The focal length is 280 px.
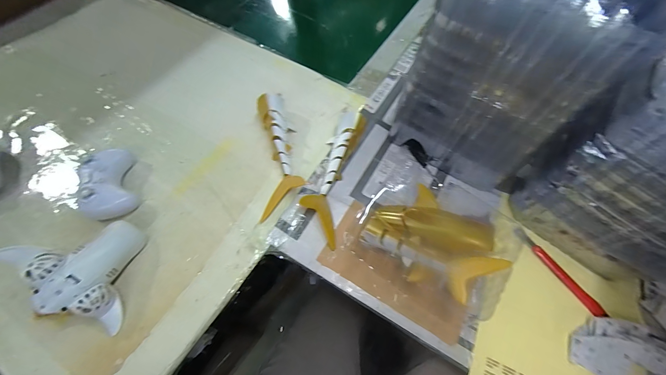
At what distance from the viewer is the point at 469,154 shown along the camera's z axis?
1.371 ft

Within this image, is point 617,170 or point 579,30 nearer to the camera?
point 579,30

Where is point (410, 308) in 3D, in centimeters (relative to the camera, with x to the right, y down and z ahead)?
(10.3, 16.1, 37.8)

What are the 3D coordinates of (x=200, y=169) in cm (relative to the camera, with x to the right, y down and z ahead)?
(-20.9, -2.9, 44.7)

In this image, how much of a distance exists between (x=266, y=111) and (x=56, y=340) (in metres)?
0.402

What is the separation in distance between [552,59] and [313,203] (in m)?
0.321

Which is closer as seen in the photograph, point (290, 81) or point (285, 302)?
point (290, 81)

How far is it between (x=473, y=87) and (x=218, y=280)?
0.401 metres

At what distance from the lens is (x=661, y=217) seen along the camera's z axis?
11.87 inches

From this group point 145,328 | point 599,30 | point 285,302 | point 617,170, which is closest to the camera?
point 599,30

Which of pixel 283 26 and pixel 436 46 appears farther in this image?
pixel 283 26

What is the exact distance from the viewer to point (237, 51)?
1.877 feet

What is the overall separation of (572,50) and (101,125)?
25.55 inches

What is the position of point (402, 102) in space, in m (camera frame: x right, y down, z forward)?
(0.106, -0.130, 0.437)

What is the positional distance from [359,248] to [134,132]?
46.5cm

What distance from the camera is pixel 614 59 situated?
0.250 m

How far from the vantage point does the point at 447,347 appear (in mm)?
359

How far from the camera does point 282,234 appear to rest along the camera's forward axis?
0.413 m

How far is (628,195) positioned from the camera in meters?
0.308

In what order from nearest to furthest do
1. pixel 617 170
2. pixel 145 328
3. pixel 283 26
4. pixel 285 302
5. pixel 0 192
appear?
pixel 617 170 < pixel 145 328 < pixel 0 192 < pixel 283 26 < pixel 285 302

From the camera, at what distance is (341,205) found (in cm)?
44.1

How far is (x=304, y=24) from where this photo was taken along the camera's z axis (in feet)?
2.221

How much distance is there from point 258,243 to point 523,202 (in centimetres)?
39.3
